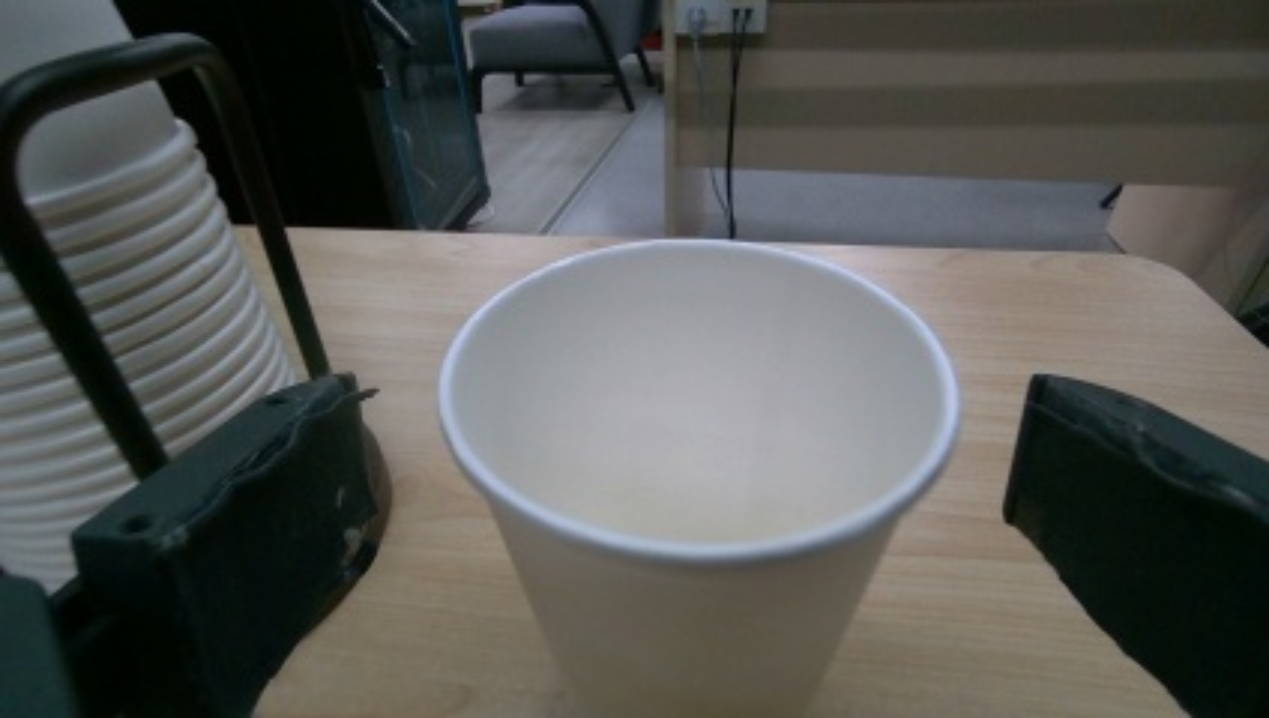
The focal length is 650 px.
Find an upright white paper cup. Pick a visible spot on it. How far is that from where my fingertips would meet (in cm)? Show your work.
Where the fingertips would meet: pixel (683, 408), depth ≈ 11.2 cm
Upright white paper cup: pixel (698, 447), depth ≈ 14.5 cm
Forward = object depth - fingertip depth = 14.5 - 11.2 = 3.3 cm
Right of the fingertips ≈ 0.6 cm
Down from the fingertips ≈ 1.1 cm
Distance = √(forward² + right² + down²) = √(3.3² + 0.6² + 1.1²) = 3.5 cm
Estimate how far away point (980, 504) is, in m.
0.19
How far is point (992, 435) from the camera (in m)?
0.21
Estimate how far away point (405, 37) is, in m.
1.42
